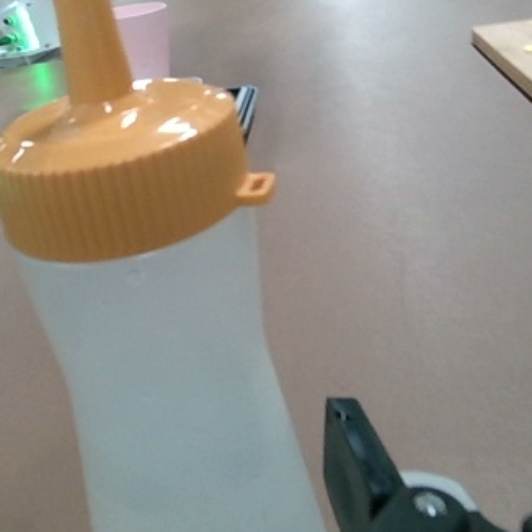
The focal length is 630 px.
(1) Along the viewing direction, how far away is the translucent whitish squeeze bottle near x=126, y=191?
Solution: The camera is 109 mm from the translucent whitish squeeze bottle near x=126, y=191.
(2) Along the direction of approach, how far does the pink cup near x=141, y=20 lie ahead of the tips?
Solution: The pink cup near x=141, y=20: 407 mm.
(3) Homework: in the wrist camera image, how far above or below the gripper axis is the translucent whitish squeeze bottle near x=126, y=191?
Solution: Approximately 64 mm up.
(4) Determine, in the wrist camera frame, whether the TCP must shift up or down to point straight at the pink cup near x=141, y=20.
Solution: It has to go up to point at the pink cup near x=141, y=20.
